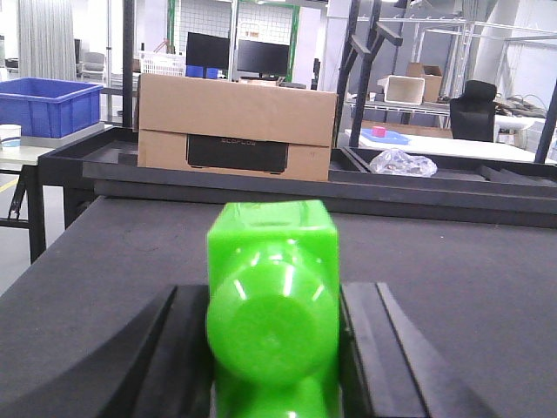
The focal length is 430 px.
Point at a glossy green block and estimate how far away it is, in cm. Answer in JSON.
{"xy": [271, 260], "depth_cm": 8.8}
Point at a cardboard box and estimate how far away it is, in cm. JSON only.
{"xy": [234, 127], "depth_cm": 99.0}
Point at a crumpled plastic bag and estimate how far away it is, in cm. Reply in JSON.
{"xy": [401, 162], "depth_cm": 174.7}
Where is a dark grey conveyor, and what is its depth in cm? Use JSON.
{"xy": [452, 286], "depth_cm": 75.3}
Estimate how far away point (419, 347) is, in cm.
8.6
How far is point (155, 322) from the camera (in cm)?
9.2
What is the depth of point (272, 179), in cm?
100.5
